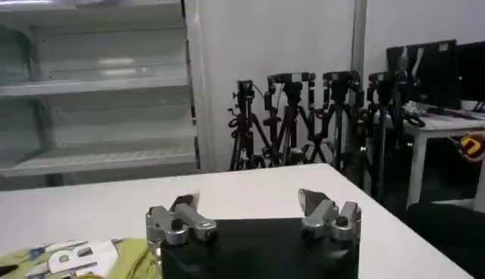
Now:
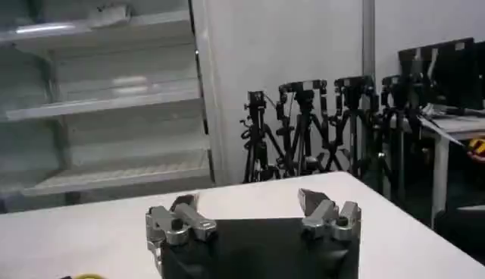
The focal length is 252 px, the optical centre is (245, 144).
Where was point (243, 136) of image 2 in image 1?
[230, 125]
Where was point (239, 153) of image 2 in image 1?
[225, 141]
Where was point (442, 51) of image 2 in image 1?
[427, 51]
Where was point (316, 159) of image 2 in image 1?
[301, 151]
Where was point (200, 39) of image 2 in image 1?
[190, 24]
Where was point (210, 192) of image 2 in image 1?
[197, 178]
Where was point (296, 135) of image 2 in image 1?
[283, 126]
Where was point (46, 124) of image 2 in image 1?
[27, 103]
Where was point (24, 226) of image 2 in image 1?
[5, 206]
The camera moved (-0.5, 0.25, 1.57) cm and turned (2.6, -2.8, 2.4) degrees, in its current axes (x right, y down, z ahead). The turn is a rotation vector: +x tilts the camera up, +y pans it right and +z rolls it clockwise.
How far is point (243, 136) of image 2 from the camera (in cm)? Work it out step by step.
Match in image 1: (230, 125)
Lens distortion: small
Without the rotation = (230, 125) rotated by (-2.6, 2.8, -2.4) degrees = (242, 137)
Shift in x = 242 - 243 = -1 px, too small to triangulate
Depth by eye ≈ 145.6 cm
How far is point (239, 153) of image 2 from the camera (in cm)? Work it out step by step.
Match in image 1: (225, 141)
Lens distortion: small
Without the rotation = (225, 141) rotated by (-2.6, 2.8, -2.4) degrees = (237, 153)
Shift in x = 237 - 239 = -2 px, too small to triangulate
Depth by eye ≈ 174.2 cm
